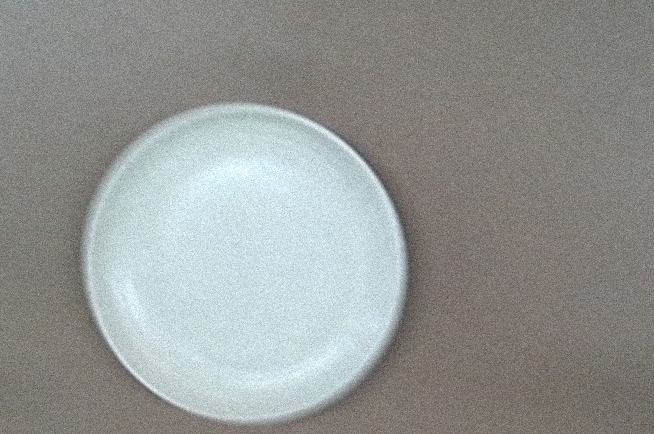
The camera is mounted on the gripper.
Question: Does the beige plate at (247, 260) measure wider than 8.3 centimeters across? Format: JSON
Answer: {"value": true}

